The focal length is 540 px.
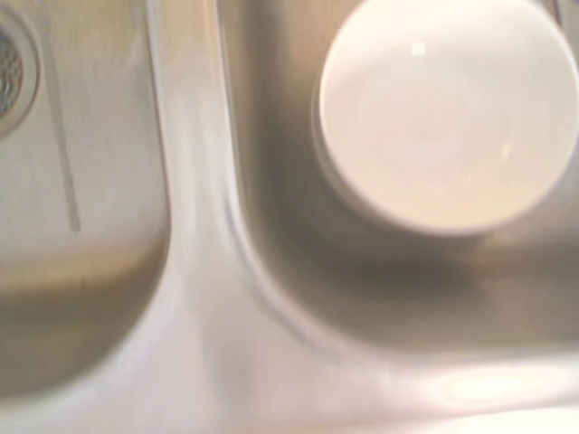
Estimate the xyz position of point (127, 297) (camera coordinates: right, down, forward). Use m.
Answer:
(-0.128, 0.059, 0.411)

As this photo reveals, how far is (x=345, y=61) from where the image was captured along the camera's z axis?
0.328 metres

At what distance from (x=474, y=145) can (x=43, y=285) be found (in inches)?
13.20

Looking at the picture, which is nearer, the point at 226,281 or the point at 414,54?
the point at 226,281

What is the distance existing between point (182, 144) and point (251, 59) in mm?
183

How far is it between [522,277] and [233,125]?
269 mm

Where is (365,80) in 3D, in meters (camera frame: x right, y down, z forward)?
(0.043, -0.088, 0.344)

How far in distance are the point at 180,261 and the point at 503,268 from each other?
272 mm

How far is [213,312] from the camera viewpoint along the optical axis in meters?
0.243

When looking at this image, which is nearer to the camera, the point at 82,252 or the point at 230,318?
the point at 230,318

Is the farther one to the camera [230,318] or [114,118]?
[114,118]

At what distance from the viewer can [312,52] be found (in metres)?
0.411

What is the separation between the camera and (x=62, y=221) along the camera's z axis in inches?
16.80

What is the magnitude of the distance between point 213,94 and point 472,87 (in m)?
0.202

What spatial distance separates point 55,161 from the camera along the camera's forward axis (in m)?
0.423

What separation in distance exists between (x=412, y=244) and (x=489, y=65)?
143mm

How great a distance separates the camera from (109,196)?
16.78 inches

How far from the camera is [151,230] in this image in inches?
16.95

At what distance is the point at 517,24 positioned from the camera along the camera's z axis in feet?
1.091

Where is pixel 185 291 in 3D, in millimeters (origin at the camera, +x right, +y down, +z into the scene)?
(-50, 32, 241)

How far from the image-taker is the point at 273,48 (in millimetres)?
408
